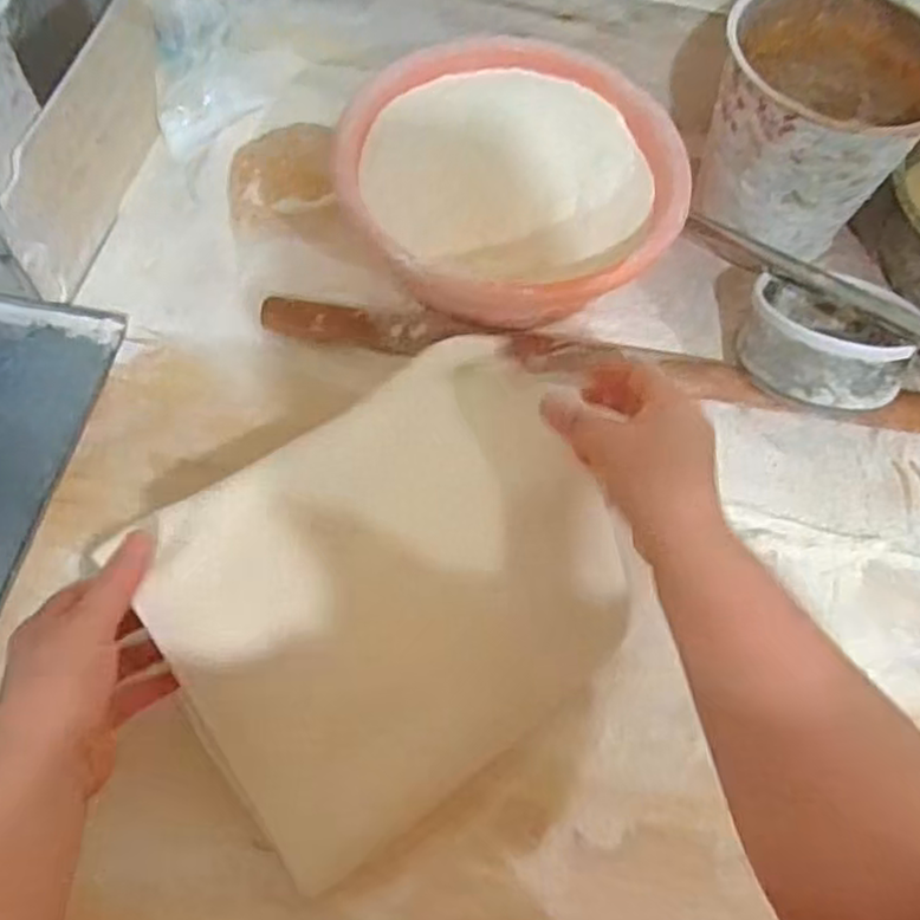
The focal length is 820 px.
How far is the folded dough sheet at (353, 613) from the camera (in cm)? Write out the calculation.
Opposite edges: (196, 730), (598, 489)
Actual size ≈ 29.2 cm
Apparent size = sqrt((598 - 196)^2 + (730 - 489)^2) = 469 px
Distance from the camera = focal length * actual size / apparent size = 820 * 29.2 / 469 = 51.1 cm
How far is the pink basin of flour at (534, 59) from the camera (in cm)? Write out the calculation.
Opposite edges: (333, 183), (691, 183)
Actual size ≈ 29.0 cm
Apparent size = 691 - 333 = 358 px
Distance from the camera = focal length * actual size / apparent size = 820 * 29.0 / 358 = 66.4 cm
